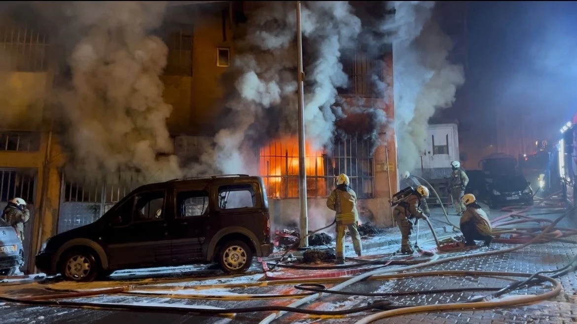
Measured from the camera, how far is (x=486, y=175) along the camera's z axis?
13.8 metres

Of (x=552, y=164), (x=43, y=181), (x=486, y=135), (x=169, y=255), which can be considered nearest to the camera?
(x=169, y=255)

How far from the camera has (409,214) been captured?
7.89 m

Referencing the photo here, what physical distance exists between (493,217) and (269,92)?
824cm

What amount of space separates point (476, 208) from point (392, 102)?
507 cm

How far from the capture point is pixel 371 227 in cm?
1055

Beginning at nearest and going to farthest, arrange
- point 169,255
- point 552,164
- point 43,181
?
point 169,255
point 43,181
point 552,164

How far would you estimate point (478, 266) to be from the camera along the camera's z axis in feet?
20.6

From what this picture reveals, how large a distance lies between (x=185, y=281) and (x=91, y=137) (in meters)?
5.85

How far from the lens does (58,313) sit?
456cm

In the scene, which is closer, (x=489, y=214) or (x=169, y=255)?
(x=169, y=255)

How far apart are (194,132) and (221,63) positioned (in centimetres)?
275

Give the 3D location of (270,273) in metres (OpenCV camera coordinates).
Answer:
(-0.33, 2.06, 6.39)

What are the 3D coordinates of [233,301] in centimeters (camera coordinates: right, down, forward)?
(-78, 196, 486)

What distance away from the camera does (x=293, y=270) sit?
22.1 ft

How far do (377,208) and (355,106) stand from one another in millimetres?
3546

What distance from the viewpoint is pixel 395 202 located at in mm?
8227

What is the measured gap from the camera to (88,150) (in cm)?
982

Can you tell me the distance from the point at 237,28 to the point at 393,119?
6.29m

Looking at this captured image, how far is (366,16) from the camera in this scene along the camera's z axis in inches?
469

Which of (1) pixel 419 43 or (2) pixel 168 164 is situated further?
(1) pixel 419 43

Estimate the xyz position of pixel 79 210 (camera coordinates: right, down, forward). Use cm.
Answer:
(-619, 144, 1020)

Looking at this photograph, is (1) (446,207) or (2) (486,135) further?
(2) (486,135)
